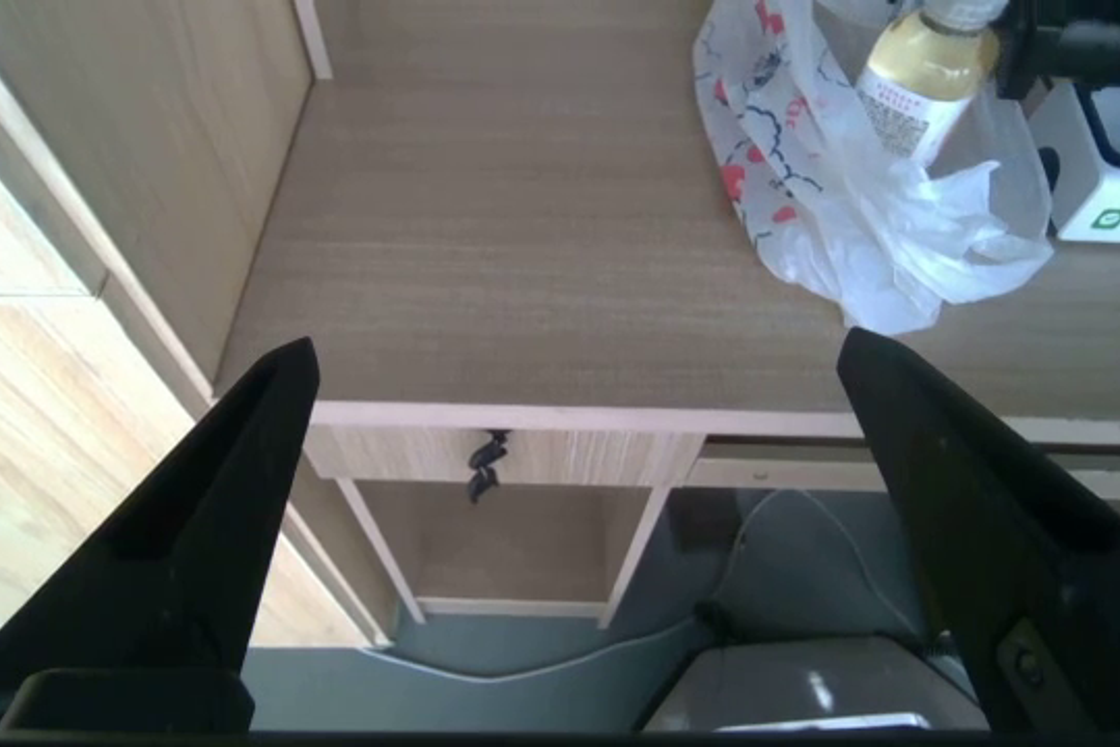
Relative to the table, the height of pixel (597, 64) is 0.0 inches.
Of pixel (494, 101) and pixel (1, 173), pixel (1, 173) is higher.
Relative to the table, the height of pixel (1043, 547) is 11.2 inches.
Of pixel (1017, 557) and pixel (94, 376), pixel (94, 376) is lower.
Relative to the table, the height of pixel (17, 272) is 5.0 inches.
